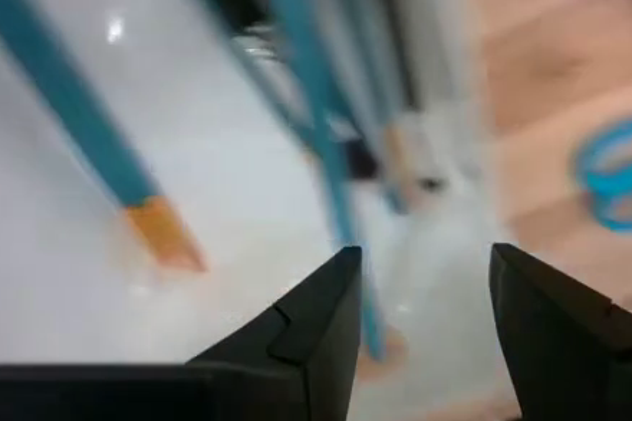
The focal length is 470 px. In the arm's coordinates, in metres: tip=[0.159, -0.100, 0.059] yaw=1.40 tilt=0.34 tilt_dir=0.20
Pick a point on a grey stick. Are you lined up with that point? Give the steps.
Grey stick: pixel (410, 55)
Going straight down, the gripper lands at: (386, 110)
Error right in the picture ≈ 0.008 m
Error up in the picture ≈ 0.020 m
Picture right, in the arm's axes = (cos(yaw), sin(yaw)) = (cos(1.40), sin(1.40)) = (0.170, 0.985)
Picture up, in the arm's axes = (-sin(yaw), cos(yaw)) = (-0.985, 0.170)
Move = error right × picture right + error up × picture up = 0.008 × (0.170, 0.985) + 0.020 × (-0.985, 0.170) = (-0.018, 0.011) m
New position = tip + move = (0.159, -0.100) + (-0.018, 0.011) = (0.141, -0.089) m
Length of the move = √((-0.018)² + 0.011²) = 0.021 m
Lined up (within 0.02 m)? 0.021 ≥ 0.02, so no
